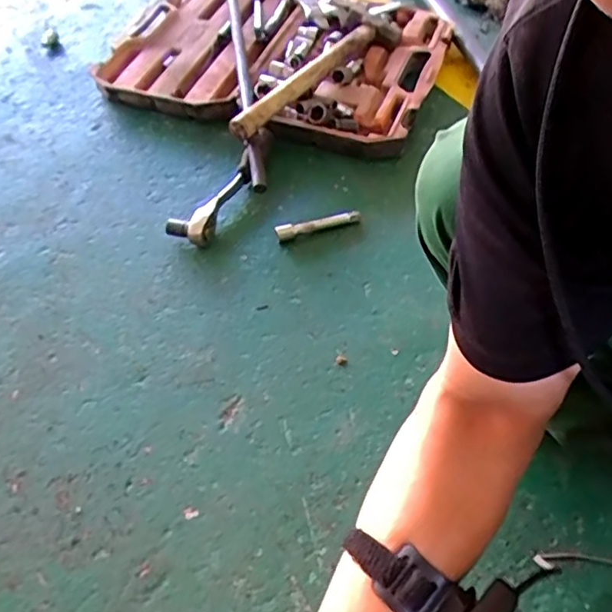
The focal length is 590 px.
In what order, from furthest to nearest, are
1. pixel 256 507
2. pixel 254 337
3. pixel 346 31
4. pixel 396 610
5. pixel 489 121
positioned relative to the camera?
pixel 346 31, pixel 254 337, pixel 256 507, pixel 396 610, pixel 489 121

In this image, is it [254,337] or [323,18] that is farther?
[323,18]

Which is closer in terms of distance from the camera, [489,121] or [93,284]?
[489,121]

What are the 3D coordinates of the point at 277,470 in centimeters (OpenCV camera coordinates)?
(-3.1, 17.8, 64.5)

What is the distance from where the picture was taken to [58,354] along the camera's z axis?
2.394ft

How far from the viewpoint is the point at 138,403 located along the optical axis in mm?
695

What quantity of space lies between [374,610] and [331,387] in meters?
0.349

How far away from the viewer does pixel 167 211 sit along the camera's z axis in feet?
2.880

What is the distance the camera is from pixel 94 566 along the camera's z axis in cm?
59.6

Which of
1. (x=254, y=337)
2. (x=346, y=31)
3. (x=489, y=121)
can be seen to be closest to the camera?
(x=489, y=121)

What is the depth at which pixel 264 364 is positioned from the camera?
0.721 metres

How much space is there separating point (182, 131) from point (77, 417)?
1.670ft

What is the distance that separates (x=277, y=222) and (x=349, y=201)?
11.9 cm

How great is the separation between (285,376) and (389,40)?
65.6cm

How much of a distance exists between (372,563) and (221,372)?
0.381 meters

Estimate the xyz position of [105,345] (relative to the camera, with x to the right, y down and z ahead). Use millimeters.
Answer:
(-250, 49, 737)

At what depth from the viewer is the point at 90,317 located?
0.765 meters

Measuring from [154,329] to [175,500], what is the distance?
0.223 metres

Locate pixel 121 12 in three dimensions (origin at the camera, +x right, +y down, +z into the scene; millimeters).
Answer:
(-403, -640, 1261)

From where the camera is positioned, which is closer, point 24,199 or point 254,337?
point 254,337

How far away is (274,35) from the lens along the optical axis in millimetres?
1065

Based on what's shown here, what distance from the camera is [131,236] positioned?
0.855 metres

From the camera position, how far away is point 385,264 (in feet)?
2.632
